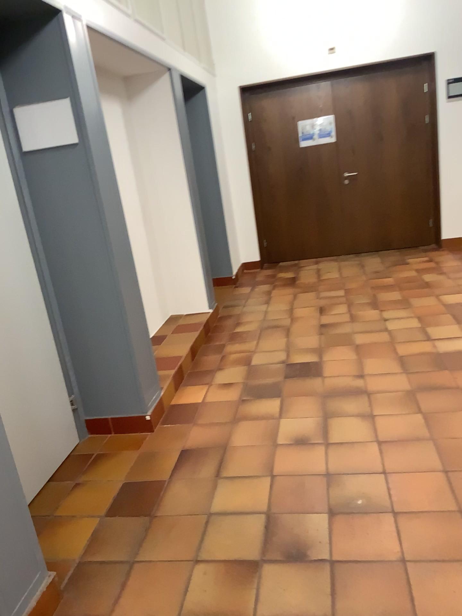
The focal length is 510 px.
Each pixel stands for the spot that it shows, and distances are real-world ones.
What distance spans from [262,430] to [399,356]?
1.17 m

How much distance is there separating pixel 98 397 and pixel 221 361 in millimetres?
1061

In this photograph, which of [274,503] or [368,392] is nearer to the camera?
[274,503]

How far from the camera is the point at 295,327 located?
4.17 m

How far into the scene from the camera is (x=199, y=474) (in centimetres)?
241

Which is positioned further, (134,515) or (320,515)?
(134,515)

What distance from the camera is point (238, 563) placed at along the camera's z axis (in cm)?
184

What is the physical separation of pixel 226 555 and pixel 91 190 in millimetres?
1773

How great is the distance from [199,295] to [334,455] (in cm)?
249

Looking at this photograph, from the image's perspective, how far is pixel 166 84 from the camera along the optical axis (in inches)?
161

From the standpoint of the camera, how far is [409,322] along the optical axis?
3.86 metres

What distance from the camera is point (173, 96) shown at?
4.14 meters

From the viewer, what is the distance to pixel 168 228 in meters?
4.48

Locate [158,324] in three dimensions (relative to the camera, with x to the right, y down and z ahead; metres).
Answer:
(-0.63, 0.21, 4.48)

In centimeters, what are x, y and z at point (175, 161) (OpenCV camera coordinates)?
(-46, -118, 428)

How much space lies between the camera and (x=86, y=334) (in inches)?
110

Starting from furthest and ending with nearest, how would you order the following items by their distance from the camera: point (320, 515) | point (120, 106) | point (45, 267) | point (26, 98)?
point (120, 106)
point (45, 267)
point (26, 98)
point (320, 515)

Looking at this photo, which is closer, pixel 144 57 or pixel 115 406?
pixel 115 406

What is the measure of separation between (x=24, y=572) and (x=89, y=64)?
2.27 meters

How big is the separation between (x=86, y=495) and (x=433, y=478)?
1.55 metres

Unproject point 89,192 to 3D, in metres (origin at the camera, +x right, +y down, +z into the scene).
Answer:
(-0.71, -0.55, 2.56)

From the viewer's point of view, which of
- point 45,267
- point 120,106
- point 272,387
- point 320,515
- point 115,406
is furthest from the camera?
point 120,106

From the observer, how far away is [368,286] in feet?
16.2
